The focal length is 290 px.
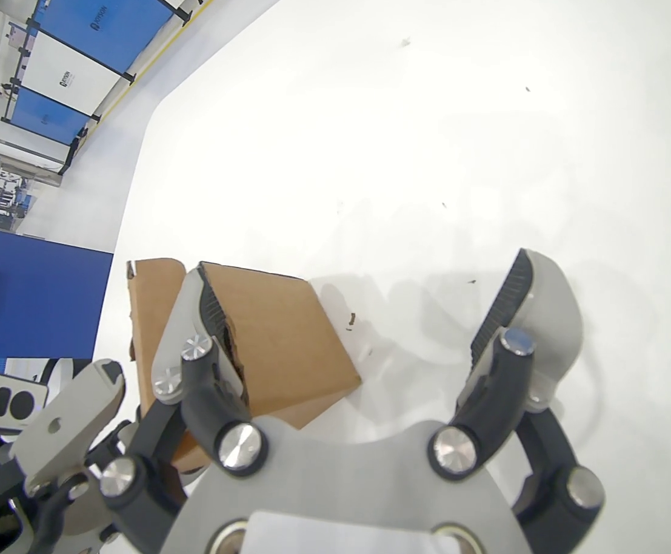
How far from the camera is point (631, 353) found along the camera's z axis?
0.360 feet

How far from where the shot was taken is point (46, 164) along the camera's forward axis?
4.03 m

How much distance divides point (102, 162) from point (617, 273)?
4.54m

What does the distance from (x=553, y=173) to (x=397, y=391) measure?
0.14 meters

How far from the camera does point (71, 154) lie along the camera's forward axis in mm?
4237

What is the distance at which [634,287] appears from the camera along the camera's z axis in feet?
0.37

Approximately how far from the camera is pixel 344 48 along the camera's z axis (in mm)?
240

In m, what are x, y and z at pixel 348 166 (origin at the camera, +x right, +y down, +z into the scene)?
(0.012, -0.083, 0.214)

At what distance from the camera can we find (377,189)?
0.639 ft

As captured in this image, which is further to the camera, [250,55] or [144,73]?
[144,73]

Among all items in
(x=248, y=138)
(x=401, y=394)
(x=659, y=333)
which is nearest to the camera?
(x=659, y=333)

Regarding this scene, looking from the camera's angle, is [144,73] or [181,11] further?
[144,73]

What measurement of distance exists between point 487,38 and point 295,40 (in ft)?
0.69

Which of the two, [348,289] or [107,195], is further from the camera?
[107,195]

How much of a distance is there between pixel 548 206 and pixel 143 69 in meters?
4.61

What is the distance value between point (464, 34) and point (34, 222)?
631.7 cm

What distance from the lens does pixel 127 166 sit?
2.71 meters

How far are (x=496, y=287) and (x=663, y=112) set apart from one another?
0.349 ft

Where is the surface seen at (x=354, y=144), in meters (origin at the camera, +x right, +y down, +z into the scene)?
(0.017, -0.100, 0.214)

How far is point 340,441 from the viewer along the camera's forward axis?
0.18m

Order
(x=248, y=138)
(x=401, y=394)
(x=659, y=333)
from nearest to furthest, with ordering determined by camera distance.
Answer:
(x=659, y=333) → (x=401, y=394) → (x=248, y=138)

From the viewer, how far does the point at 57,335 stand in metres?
0.99

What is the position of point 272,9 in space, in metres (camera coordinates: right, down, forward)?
(-0.077, -0.331, 0.329)
